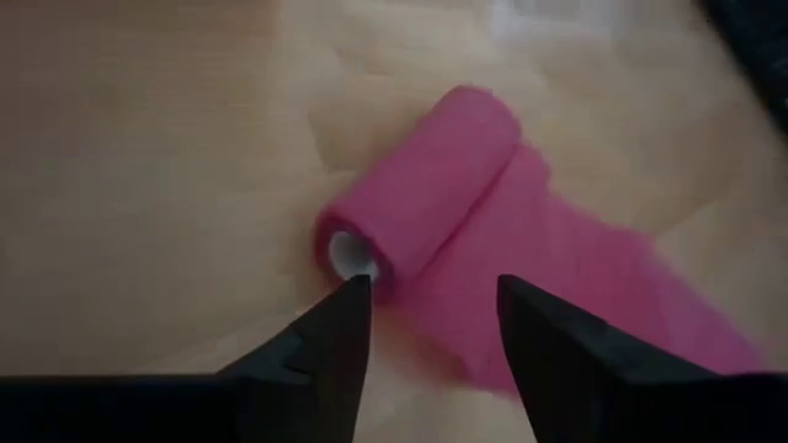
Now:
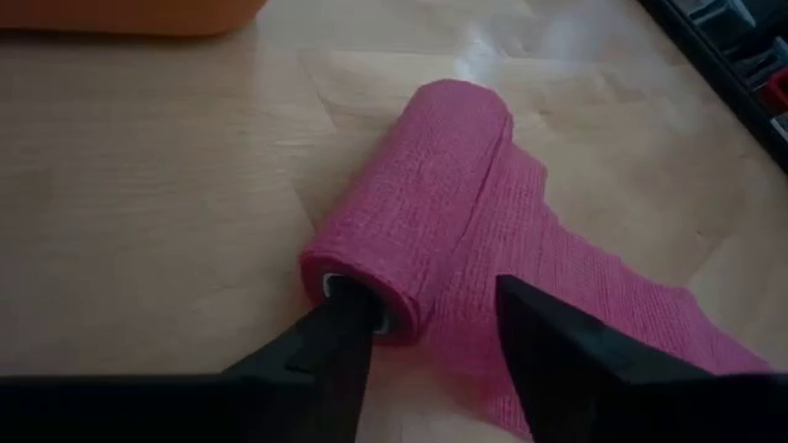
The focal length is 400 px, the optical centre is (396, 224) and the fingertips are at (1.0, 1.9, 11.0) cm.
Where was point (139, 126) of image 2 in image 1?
[182, 55]
